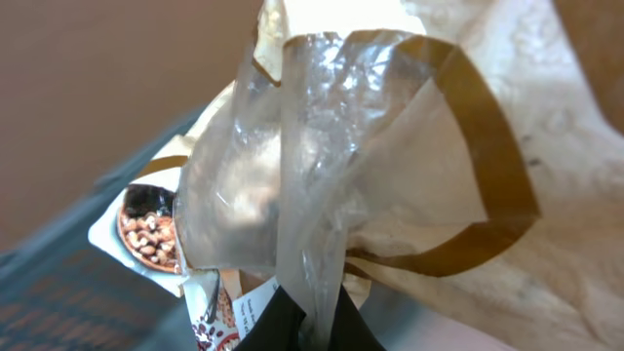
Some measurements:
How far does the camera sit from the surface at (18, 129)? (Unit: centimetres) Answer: About 43.2 cm from the camera.
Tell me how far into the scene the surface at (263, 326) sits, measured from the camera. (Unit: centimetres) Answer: Depth: 6.3 cm.
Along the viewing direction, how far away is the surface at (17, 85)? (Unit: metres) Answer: The camera is 0.427 m from the surface at (17, 85).
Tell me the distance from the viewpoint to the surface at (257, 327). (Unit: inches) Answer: Depth: 2.5 in.
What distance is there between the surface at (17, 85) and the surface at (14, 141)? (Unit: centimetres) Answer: Just about 7.7 cm.
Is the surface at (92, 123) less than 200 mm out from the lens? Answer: no
